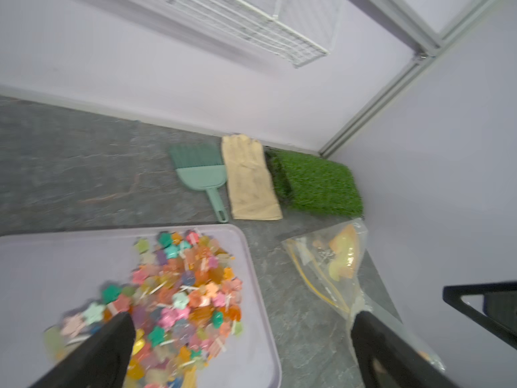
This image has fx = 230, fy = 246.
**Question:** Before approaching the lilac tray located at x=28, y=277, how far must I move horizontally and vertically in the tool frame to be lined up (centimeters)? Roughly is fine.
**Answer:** Left 26 centimeters, down 12 centimeters.

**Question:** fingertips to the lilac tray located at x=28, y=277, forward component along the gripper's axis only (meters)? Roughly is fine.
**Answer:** Approximately 0.15 meters.

